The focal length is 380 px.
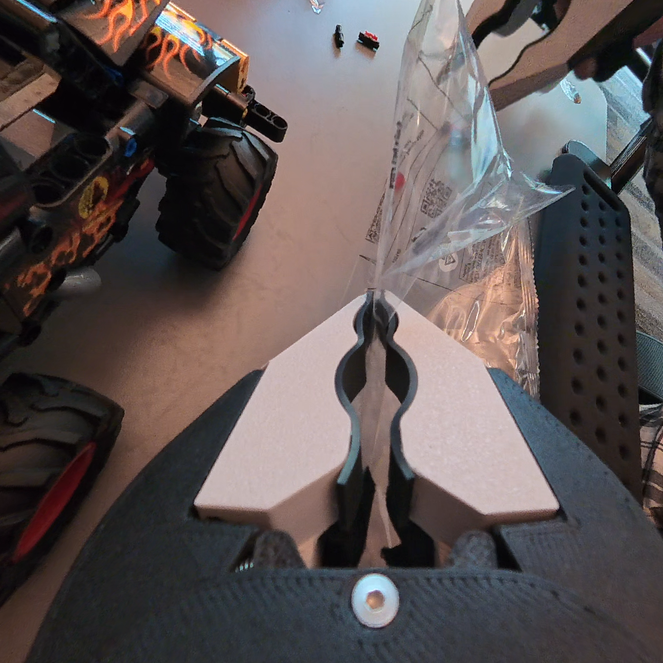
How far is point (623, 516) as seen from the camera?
0.185ft

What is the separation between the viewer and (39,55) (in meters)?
0.07

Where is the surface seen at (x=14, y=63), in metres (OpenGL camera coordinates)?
(-0.066, 0.057, -0.091)

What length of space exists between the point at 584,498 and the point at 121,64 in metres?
0.14

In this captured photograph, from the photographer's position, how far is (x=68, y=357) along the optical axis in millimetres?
149

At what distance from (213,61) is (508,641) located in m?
0.15

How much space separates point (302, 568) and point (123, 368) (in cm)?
12.6

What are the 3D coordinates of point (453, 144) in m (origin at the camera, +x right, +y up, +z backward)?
(0.041, 0.060, -0.120)

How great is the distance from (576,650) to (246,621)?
1.57 inches

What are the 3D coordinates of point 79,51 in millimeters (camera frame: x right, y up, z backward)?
(-47, 54, -81)

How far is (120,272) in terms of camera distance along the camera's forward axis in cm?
16.6

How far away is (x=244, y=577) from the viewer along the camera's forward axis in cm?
5.3

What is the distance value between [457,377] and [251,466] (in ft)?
0.17

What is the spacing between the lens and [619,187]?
387 mm

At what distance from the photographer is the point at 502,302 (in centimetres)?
22.4

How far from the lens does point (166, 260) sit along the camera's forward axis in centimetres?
17.5

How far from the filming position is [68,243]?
95 mm
